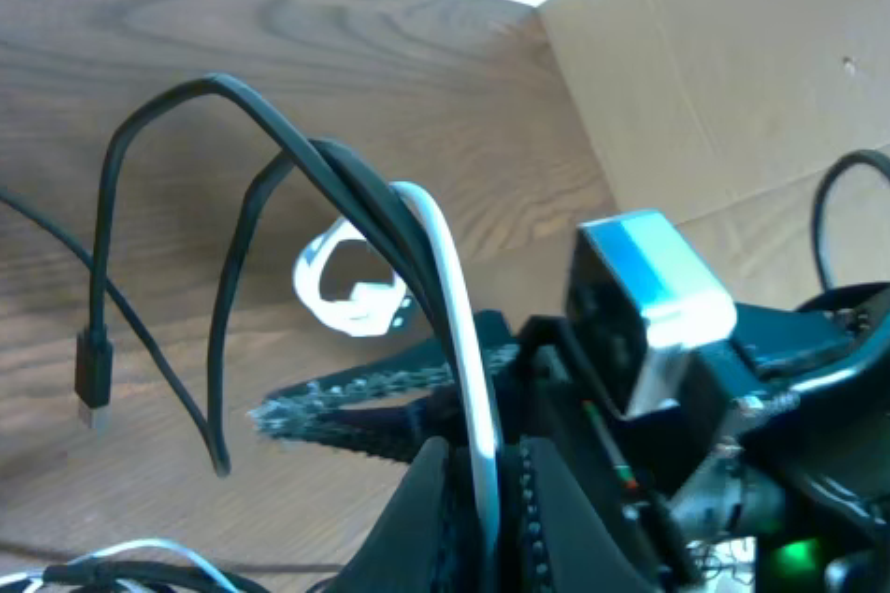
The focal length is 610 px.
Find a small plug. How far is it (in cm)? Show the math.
Position in the image: (94, 348)
Opposite edges: (90, 427), (95, 332)
Size in pixels = sqrt((95 - 90)^2 + (427 - 332)^2) = 95 px
True size: about 5.2 cm
Depth = focal length * true size / size in pixels = 610 * 5.2 / 95 = 33.4 cm
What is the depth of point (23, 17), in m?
0.37
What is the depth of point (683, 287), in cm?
13.9
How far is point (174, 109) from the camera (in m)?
0.43
